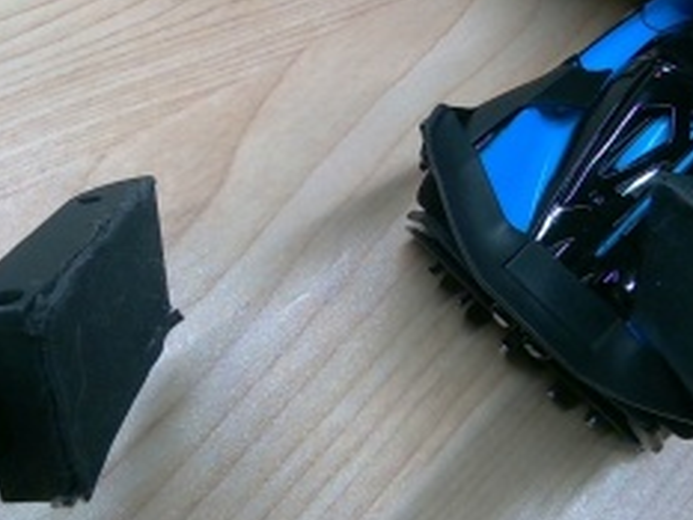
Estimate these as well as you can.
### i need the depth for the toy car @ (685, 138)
0.114m

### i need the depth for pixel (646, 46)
0.127m

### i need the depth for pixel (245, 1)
0.161m

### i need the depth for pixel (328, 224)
0.130m

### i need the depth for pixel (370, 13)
0.166m

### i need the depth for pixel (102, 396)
0.082m

